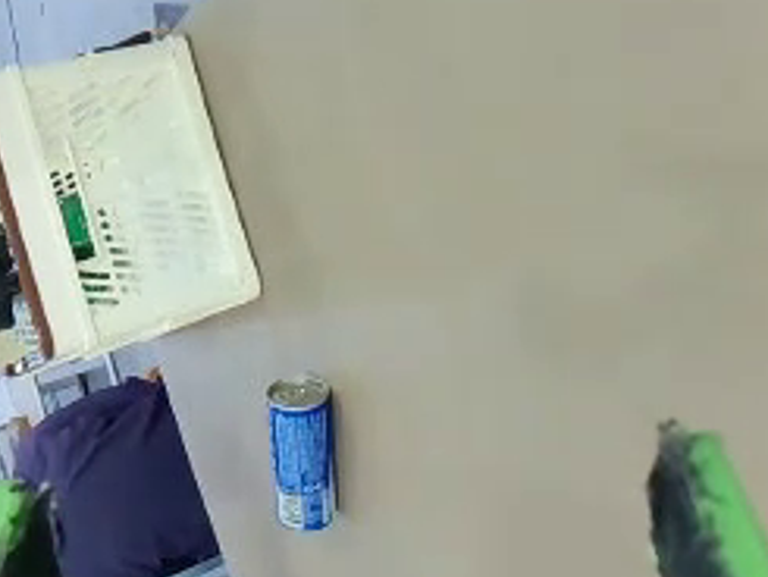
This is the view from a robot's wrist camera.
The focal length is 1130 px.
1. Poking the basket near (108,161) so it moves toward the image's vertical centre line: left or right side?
Left
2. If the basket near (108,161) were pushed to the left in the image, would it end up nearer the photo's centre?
No
